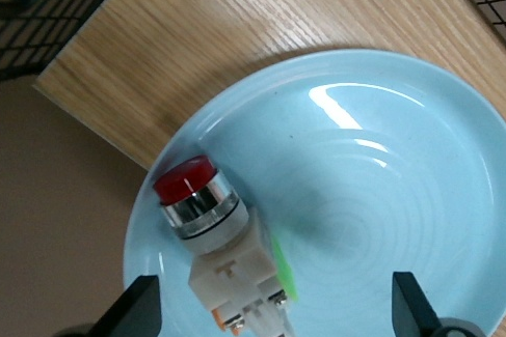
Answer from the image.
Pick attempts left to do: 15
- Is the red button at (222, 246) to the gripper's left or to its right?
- Left
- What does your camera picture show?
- It shows a red-capped push-button component on a light blue plate, seen between the dark fingers of a gripper.
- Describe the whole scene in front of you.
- A shiny light blue plate sits on a wood-grain surface, with a push-button component with a red cap, a metallic ring and a pale body lying on its left side. Two dark gripper fingers reach in from the bottom edge. Black mesh shows in the upper corners, and a plain brown area is at the lower left.
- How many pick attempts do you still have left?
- 15 pick attempts
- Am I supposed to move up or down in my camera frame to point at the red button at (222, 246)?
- Up
